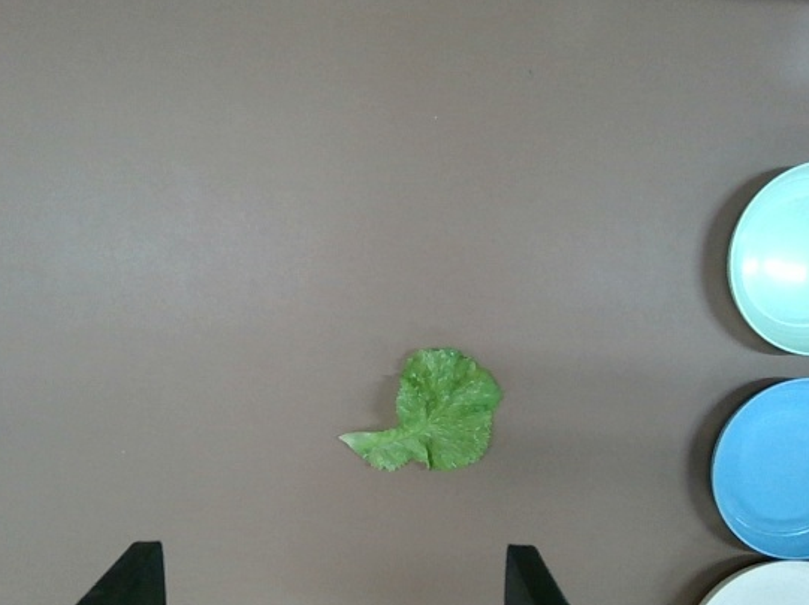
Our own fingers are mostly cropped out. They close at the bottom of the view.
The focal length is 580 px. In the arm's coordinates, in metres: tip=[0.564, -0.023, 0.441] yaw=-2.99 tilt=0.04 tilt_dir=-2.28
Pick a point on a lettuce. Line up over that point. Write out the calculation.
Lettuce: at (447, 398)
Where the gripper would land: (348, 393)
Error right in the image ≈ 0.103 m
Error up in the image ≈ -0.006 m
Image right, in the arm's axes = (cos(yaw), sin(yaw)) = (cos(-2.99), sin(-2.99)) = (-0.989, -0.151)
Image up, in the arm's axes = (-sin(yaw), cos(yaw)) = (0.151, -0.989)
Move = error right × image right + error up × image up = 0.103 × (-0.989, -0.151) + (-0.006) × (0.151, -0.989) = (-0.103, -0.010) m
Goal = tip + move = (0.564, -0.023) + (-0.103, -0.010) = (0.461, -0.033) m
Length of the move = √((-0.103)² + (-0.010)²) = 0.103 m
Lined up to begin with (within 0.02 m)? 0.103 ≥ 0.02, so no
